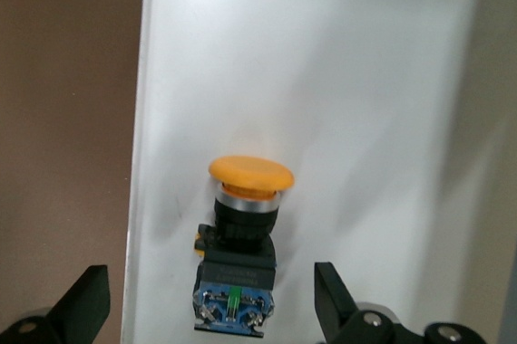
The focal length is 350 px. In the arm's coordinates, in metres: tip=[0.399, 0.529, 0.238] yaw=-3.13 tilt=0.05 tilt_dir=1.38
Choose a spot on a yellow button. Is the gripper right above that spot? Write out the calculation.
Yellow button: at (246, 233)
Where the gripper would land: (212, 268)
Gap right in the image ≈ 0.016 m
Gap up in the image ≈ 0.017 m
Image right, in the arm's axes = (cos(yaw), sin(yaw)) = (cos(-3.13), sin(-3.13)) = (-1.000, -0.012)
Image up, in the arm's axes = (-sin(yaw), cos(yaw)) = (0.012, -1.000)
Move = gap right × image right + gap up × image up = 0.016 × (-1.000, -0.012) + 0.017 × (0.012, -1.000) = (-0.016, -0.017) m
New position = tip + move = (0.399, 0.529) + (-0.016, -0.017) = (0.383, 0.512) m
Distance to move = √((-0.016)² + (-0.017)²) = 0.023 m
Lined up (within 0.02 m)? 0.023 ≥ 0.02, so no
